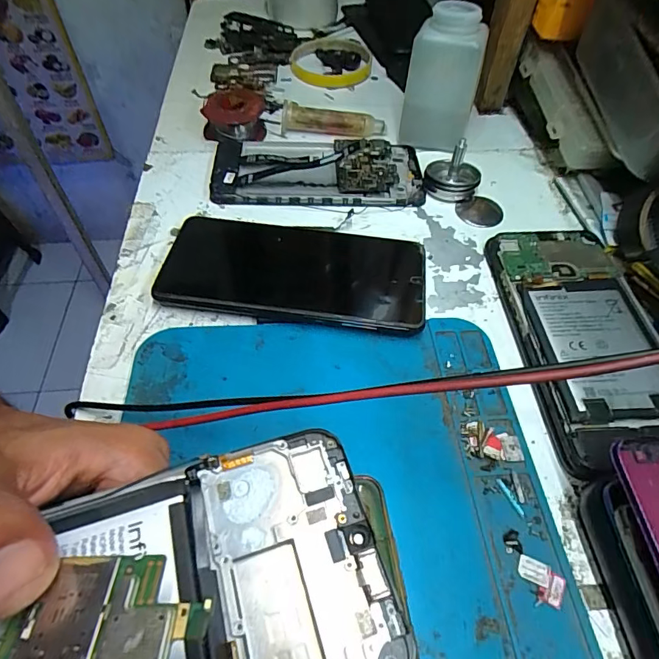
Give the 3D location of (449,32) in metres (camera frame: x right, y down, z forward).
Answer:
(0.084, -0.209, 0.318)

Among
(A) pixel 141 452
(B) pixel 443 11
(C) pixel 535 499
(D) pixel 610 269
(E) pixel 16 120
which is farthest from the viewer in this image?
(E) pixel 16 120

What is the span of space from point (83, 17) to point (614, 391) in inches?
57.95

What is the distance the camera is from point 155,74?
127.8cm

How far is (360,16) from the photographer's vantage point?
1.837 ft

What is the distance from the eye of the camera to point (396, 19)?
2.145 ft

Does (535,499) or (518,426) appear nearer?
(535,499)

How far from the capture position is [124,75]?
127.0 centimetres

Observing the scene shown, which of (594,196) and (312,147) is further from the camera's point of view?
(312,147)

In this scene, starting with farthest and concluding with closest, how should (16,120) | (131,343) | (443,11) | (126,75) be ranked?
(126,75) → (16,120) → (443,11) → (131,343)

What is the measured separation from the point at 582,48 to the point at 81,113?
141.8 cm

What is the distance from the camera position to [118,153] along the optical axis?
1436 millimetres

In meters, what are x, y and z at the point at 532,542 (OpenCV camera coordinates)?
(0.088, 0.092, 0.195)

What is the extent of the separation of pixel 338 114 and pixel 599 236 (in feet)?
0.753

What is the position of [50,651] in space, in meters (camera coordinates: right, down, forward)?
(-0.055, 0.064, 0.090)

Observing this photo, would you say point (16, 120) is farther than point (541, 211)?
Yes

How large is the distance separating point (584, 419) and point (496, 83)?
1.077 feet

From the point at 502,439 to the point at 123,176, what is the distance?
159.3cm

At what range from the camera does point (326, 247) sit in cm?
30.1

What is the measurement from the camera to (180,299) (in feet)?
0.837

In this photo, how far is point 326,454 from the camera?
0.474 feet

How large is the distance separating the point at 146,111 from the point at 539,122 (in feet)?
4.185

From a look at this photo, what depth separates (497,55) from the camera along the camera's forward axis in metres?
0.383
